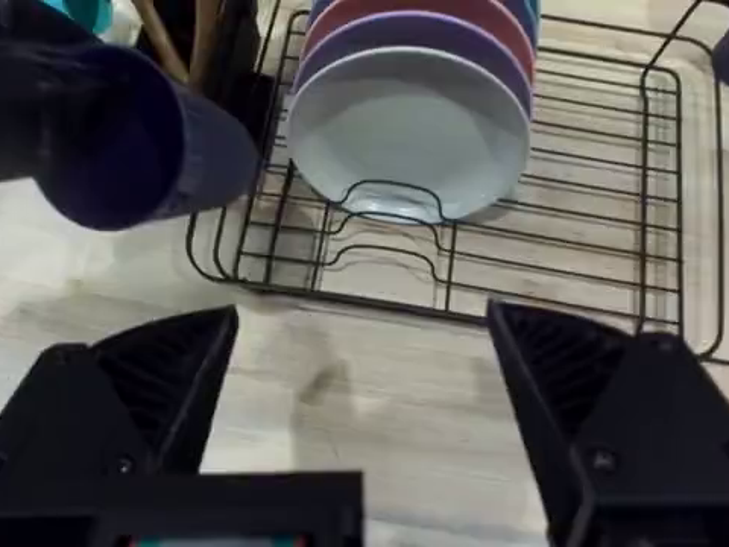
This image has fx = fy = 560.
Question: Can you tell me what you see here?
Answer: My black gripper is over a pale wood-look surface, facing a dark wire dish rack that holds a row of colored bowls, with a dark blue cup at the left and utensils behind it.

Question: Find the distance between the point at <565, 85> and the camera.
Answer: Estimated at 52.6 centimetres.

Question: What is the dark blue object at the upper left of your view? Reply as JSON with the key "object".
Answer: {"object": "cup"}

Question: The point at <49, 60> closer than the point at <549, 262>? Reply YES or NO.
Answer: YES

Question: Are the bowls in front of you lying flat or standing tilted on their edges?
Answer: Tilted on their edges

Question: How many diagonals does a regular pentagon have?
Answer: Five

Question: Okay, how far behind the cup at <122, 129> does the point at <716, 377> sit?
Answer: Around 22.3 centimetres, I think.

